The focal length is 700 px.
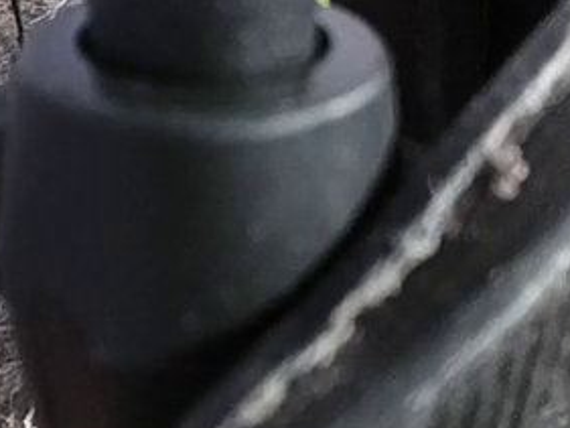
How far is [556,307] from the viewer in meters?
0.033

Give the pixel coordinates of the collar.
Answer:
(183, 138)

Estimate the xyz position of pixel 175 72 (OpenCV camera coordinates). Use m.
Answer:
(-0.006, -0.008, 0.039)

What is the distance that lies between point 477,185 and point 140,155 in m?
0.017

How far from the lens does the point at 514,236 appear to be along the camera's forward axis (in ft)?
0.107

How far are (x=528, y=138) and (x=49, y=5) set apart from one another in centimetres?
58.2

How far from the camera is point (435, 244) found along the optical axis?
0.033 metres

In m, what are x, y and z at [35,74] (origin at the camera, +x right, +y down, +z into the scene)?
(-0.015, -0.008, 0.039)

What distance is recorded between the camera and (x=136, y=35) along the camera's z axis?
3.9 cm

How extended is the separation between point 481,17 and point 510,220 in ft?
0.186

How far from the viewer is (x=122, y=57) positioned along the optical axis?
1.54 inches

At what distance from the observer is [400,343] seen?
3.3cm

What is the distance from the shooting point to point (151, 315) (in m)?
0.035

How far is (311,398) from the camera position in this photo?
33 millimetres

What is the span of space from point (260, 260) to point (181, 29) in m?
0.014
